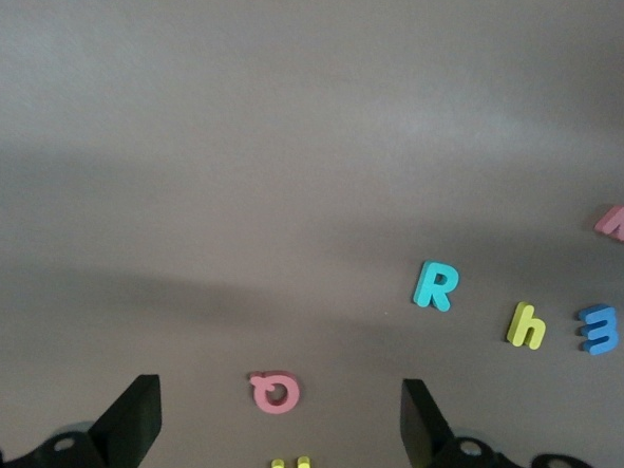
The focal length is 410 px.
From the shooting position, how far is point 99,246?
0.270 m

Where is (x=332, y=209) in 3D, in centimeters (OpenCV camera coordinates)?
(1.4, -1.7, 28.1)

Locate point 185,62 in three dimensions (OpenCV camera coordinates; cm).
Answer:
(-7.8, -10.6, 25.3)

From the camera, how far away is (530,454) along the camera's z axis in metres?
0.339

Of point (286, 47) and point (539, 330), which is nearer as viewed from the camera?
point (286, 47)

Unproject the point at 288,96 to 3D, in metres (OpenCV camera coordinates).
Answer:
(-0.015, -0.088, 0.263)

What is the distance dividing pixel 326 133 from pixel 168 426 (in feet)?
0.796

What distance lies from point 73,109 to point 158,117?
0.052 m

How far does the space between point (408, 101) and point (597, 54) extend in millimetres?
133

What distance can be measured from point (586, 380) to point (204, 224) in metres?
0.327

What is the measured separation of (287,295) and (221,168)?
0.323ft

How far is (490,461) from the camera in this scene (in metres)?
0.099

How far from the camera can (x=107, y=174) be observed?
261 millimetres

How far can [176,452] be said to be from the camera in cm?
30.6

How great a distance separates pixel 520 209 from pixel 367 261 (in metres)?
0.116

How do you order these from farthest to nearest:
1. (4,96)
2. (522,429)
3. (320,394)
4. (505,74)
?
(522,429) > (320,394) > (505,74) > (4,96)

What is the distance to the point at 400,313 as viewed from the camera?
0.301m

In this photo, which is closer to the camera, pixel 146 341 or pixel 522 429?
pixel 146 341

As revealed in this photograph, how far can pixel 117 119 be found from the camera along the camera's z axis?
0.255 m

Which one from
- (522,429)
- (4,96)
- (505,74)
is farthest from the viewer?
(522,429)

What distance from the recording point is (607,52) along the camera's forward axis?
0.915ft

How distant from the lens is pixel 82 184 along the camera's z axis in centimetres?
26.1
